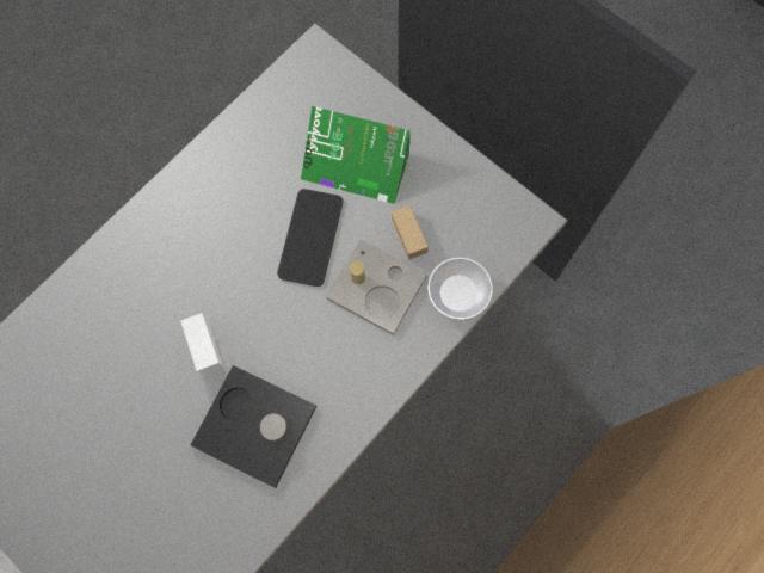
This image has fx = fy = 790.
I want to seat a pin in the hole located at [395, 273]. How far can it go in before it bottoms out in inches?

0.3 inches

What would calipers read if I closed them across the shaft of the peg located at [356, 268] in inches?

0.9 inches

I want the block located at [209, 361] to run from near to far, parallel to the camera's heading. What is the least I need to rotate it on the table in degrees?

17°

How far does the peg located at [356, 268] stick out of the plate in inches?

1.9 inches

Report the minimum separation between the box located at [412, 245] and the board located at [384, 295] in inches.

0.4 inches

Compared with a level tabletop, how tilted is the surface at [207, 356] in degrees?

1°

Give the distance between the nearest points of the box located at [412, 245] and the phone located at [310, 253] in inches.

3.2 inches

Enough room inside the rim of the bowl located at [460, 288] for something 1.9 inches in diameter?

yes

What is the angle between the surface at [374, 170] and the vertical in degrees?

47°

